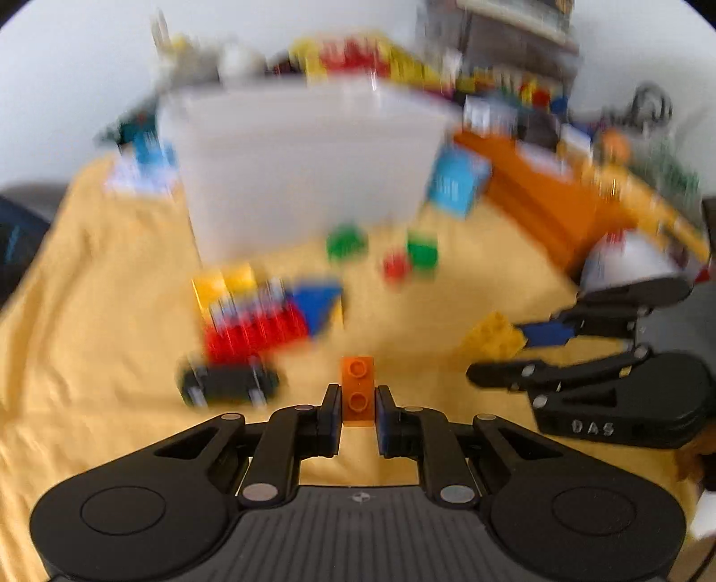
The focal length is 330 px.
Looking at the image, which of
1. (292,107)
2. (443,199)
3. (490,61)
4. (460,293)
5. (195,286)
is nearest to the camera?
(195,286)

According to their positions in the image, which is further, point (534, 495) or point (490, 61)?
point (490, 61)

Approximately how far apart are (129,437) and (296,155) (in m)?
0.236

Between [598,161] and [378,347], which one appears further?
[598,161]

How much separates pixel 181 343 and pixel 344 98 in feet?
1.150

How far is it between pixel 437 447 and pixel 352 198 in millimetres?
267

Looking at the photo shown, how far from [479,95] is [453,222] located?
31.6cm

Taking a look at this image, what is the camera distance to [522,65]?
0.462 m

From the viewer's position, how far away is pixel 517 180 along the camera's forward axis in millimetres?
400

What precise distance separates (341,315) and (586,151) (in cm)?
47.1

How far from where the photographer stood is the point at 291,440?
83 mm

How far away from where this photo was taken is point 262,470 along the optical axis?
0.068 metres

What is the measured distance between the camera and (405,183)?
31.7 cm

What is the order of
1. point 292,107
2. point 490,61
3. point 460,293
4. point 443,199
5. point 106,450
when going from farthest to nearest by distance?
point 490,61
point 443,199
point 292,107
point 460,293
point 106,450

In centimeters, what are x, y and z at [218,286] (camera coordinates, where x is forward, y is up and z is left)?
(25.2, 2.6, 11.2)

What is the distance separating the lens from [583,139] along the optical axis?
384mm

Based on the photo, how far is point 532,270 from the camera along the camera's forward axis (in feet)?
1.110

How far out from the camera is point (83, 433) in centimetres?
15.9

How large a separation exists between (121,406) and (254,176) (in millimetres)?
195

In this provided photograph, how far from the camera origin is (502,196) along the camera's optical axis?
43.4 cm

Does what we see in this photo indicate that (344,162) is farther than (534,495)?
Yes

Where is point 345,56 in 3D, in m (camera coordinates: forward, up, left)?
(0.418, 0.426, 0.019)

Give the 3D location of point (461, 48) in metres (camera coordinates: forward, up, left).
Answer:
(0.438, 0.493, -0.191)
